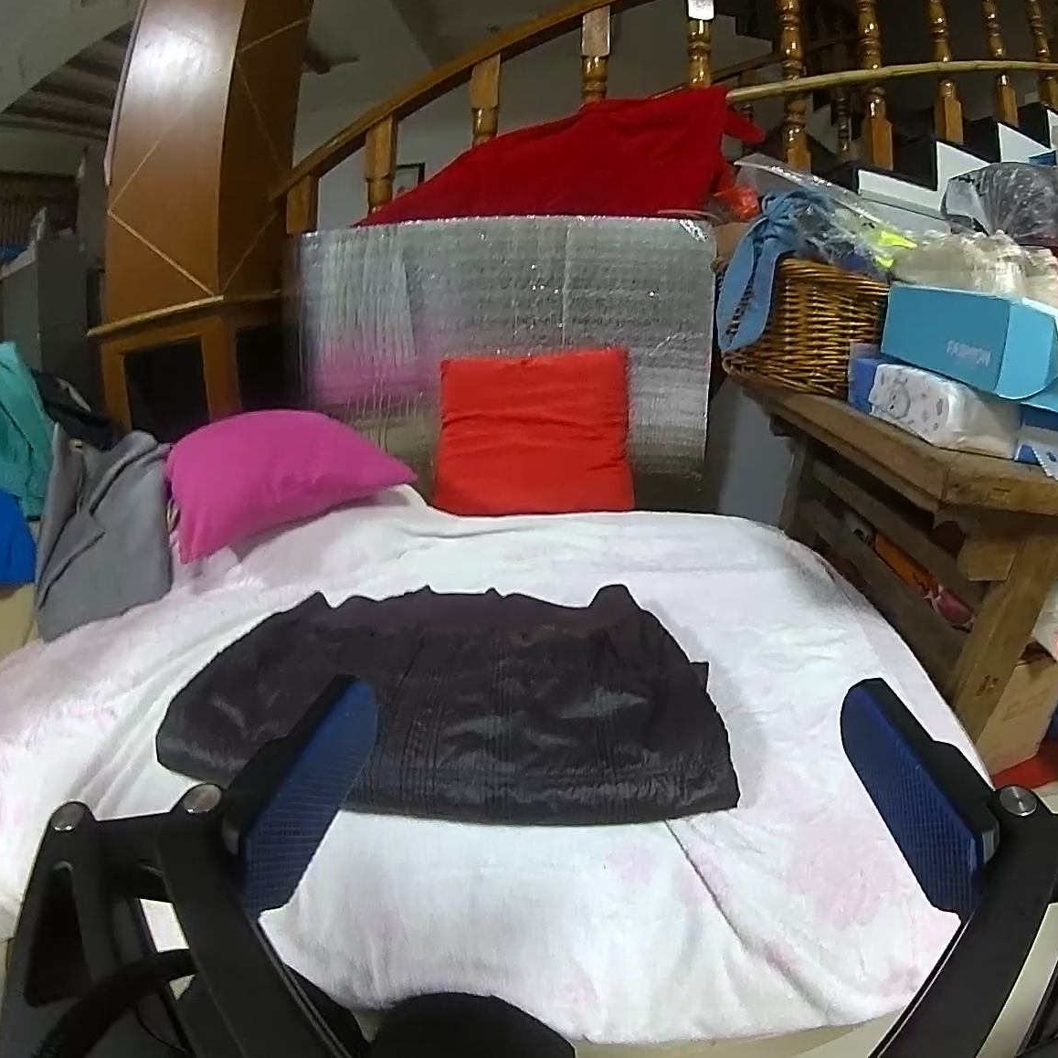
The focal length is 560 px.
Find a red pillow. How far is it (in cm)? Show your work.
Location: (535, 433)
Opposite edges: (441, 435), (627, 429)
Apparent size = √((627 - 441)² + (435 - 429)²) = 186 px
Actual size ≈ 39.1 cm
Distance = focal length · actual size / apparent size = 560 · 39.1 / 186 = 117.7 cm
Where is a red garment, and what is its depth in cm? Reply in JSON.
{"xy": [641, 156], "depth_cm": 106.7}
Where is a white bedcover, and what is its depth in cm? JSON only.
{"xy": [768, 915], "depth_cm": 31.6}
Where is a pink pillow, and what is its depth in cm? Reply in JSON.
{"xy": [251, 474], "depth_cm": 72.0}
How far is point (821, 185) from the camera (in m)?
0.729
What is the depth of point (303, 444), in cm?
80.3
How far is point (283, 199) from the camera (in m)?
1.080
